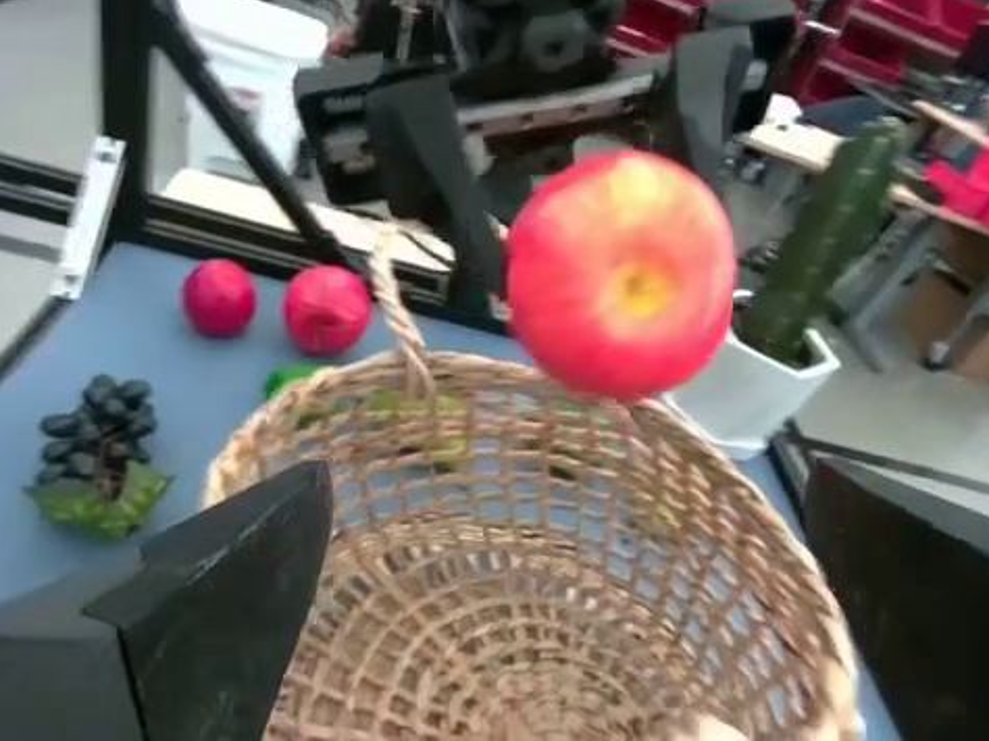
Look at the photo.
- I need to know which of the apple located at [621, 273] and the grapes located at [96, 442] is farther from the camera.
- The grapes.
